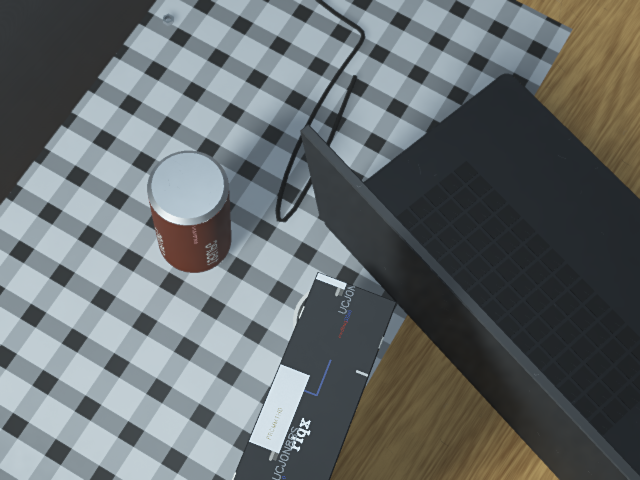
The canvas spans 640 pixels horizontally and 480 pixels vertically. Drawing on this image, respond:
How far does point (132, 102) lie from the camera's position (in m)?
1.064

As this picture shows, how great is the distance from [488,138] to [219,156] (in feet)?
0.833

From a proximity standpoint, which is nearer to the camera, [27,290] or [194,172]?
[194,172]

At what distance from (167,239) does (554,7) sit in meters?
0.473

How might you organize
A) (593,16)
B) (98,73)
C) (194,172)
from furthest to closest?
1. (98,73)
2. (593,16)
3. (194,172)

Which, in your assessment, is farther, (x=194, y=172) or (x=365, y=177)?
(x=365, y=177)

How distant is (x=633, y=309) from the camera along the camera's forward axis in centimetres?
100.2

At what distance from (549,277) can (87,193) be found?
42.7cm

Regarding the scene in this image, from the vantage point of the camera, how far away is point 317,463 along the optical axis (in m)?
0.664

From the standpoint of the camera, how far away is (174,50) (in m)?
1.087

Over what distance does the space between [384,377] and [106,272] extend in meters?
0.264

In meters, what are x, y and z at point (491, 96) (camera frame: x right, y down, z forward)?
(0.164, -0.138, 1.074)

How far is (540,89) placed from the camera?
109.4cm

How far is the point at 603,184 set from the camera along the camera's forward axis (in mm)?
1046

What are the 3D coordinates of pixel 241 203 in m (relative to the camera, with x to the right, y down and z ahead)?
(-0.072, -0.034, 1.032)

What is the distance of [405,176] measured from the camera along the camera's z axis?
103.8 cm

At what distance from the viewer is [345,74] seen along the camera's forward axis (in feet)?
3.569

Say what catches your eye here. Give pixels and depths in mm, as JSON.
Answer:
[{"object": "can", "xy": [191, 210], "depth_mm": 895}]
